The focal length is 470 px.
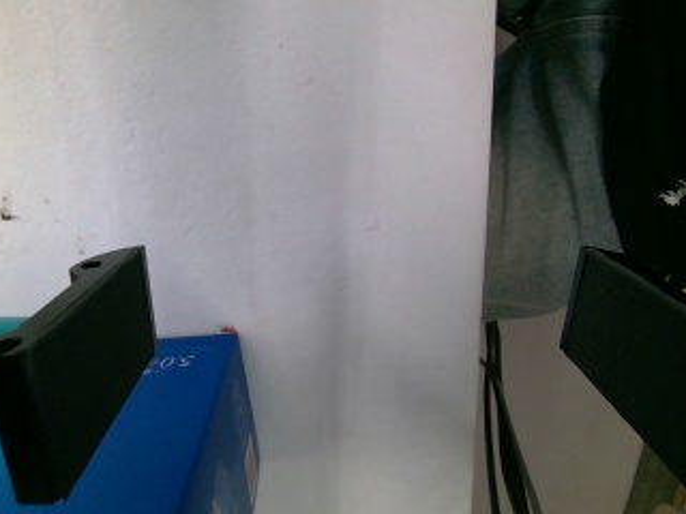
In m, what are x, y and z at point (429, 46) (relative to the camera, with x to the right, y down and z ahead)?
(0.041, -0.102, 0.226)

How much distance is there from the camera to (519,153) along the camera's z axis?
1.227 feet

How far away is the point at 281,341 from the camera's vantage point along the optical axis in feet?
0.901

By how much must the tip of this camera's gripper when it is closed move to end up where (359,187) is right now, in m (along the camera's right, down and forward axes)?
(0.005, -0.044, 0.133)

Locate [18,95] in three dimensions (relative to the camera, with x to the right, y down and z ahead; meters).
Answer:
(-0.162, -0.081, 0.222)

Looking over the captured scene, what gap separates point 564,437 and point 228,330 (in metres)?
1.092

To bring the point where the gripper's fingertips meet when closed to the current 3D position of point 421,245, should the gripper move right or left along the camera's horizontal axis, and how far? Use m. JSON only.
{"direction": "right", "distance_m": 0.039}

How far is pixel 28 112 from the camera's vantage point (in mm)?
225

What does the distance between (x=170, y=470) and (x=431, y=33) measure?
222mm

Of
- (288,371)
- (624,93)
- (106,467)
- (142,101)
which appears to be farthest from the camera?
(624,93)

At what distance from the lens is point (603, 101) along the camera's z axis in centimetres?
33.6

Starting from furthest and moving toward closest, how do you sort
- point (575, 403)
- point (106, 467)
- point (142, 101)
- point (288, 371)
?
point (575, 403)
point (288, 371)
point (142, 101)
point (106, 467)

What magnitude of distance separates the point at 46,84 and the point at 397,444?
288 mm

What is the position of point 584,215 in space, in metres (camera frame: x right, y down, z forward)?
(0.181, -0.032, 0.361)

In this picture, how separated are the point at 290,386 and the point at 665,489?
1312 millimetres

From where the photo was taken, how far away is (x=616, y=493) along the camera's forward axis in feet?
3.873

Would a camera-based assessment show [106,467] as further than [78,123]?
No

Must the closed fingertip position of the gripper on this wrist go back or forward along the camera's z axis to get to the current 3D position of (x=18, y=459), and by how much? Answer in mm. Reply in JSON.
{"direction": "back", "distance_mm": 49}

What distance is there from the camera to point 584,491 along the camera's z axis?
1171 millimetres

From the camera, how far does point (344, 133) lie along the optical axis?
0.237 meters

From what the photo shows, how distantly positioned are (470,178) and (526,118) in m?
0.159

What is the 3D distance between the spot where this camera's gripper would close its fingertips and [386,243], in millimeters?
146

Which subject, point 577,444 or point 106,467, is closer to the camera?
point 106,467

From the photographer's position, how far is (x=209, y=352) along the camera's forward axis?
251mm

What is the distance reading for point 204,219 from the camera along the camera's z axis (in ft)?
0.813

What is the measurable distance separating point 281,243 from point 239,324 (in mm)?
57
